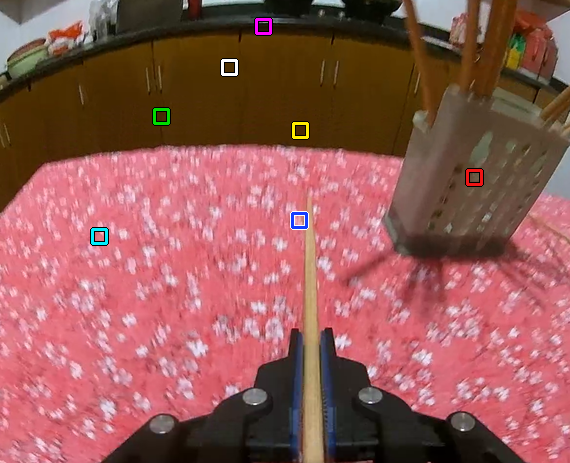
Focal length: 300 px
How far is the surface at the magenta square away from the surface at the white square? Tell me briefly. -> Around 22.9 cm, point to point.
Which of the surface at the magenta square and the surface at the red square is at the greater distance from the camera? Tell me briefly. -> The surface at the magenta square is further.
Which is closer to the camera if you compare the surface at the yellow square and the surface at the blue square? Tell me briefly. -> The surface at the blue square is nearer the lens.
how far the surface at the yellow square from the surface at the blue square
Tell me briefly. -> About 118.6 cm apart.
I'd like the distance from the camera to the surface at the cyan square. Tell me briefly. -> About 24.3 cm from the camera.
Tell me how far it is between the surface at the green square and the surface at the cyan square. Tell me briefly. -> About 121.8 cm, straight-line.
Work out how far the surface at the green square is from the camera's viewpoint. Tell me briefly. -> That's 125.2 cm.
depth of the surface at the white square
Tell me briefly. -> 112.9 cm.
